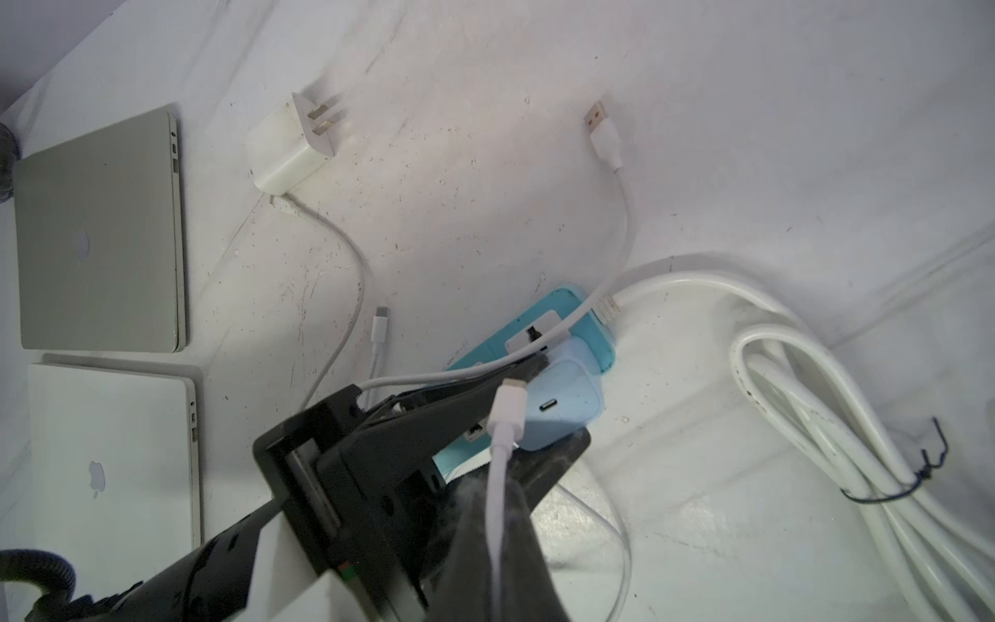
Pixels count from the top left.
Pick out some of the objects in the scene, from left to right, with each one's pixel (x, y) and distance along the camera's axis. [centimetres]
- silver laptop: [115, 492]; 36.6 cm
- white charging cable: [284, 203]; 28.4 cm
- white power adapter: [289, 144]; 25.4 cm
- white charging cable: [379, 331]; 25.6 cm
- white charging cable: [606, 139]; 20.4 cm

